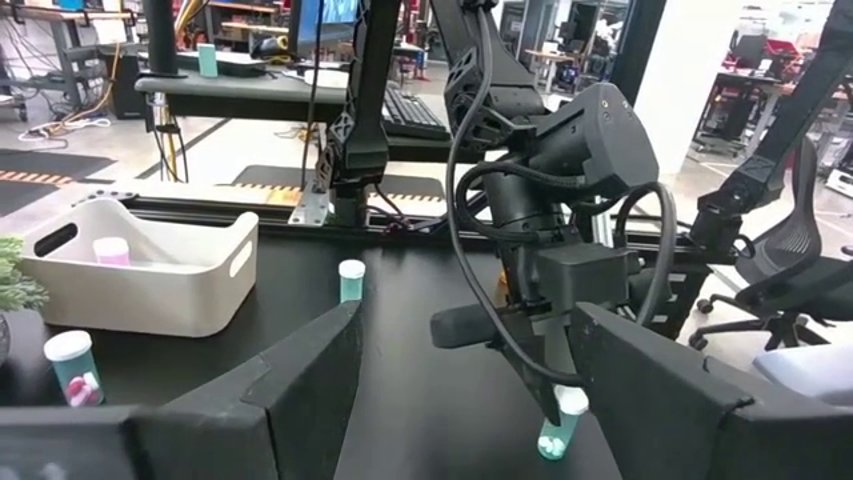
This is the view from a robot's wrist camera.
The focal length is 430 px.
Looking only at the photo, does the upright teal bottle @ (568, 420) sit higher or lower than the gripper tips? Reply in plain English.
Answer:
In the photo, the upright teal bottle @ (568, 420) appears lower than the gripper tips.
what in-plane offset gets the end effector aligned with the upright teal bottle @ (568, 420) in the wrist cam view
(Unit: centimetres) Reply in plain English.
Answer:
It needs 9.4 cm to the right and 18.2 cm down.
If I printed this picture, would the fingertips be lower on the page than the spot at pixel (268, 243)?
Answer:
Yes.
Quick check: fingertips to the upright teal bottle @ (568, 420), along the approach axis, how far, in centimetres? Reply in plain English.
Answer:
I'd say 16.4 cm.
